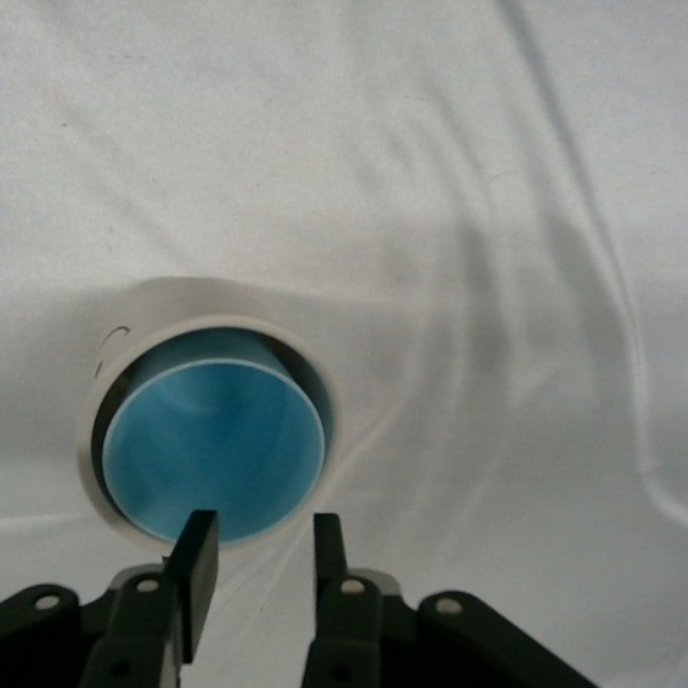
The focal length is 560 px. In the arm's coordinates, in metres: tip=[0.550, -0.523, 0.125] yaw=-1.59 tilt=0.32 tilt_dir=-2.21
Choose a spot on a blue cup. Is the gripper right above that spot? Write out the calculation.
Blue cup: at (214, 429)
Going straight down, the gripper lands at: (220, 429)
Error right in the image ≈ -0.002 m
Error up in the image ≈ -0.001 m
Image right, in the arm's axes = (cos(yaw), sin(yaw)) = (cos(-1.59), sin(-1.59)) = (-0.019, -1.000)
Image up, in the arm's axes = (-sin(yaw), cos(yaw)) = (1.000, -0.019)
Move = error right × image right + error up × image up = -0.002 × (-0.019, -1.000) + (-0.001) × (1.000, -0.019) = (-0.001, 0.002) m
Target = tip + move = (0.550, -0.523) + (-0.001, 0.002) = (0.549, -0.521) m
Distance to move = √((-0.001)² + 0.002²) = 0.002 m
Lined up (within 0.02 m)? 0.002 < 0.02, so yes
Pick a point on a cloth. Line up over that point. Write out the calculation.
Cloth: at (488, 199)
Going straight down, the gripper lands at: (220, 429)
Error right in the image ≈ 0.149 m
Error up in the image ≈ 0.099 m
Image right, in the arm's axes = (cos(yaw), sin(yaw)) = (cos(-1.59), sin(-1.59)) = (-0.019, -1.000)
Image up, in the arm's axes = (-sin(yaw), cos(yaw)) = (1.000, -0.019)
Move = error right × image right + error up × image up = 0.149 × (-0.019, -1.000) + 0.099 × (1.000, -0.019) = (0.096, -0.151) m
Target = tip + move = (0.550, -0.523) + (0.096, -0.151) = (0.646, -0.674) m
Distance to move = √(0.096² + (-0.151)²) = 0.179 m
Lined up already (within 0.02 m)? 0.179 ≥ 0.02, so no
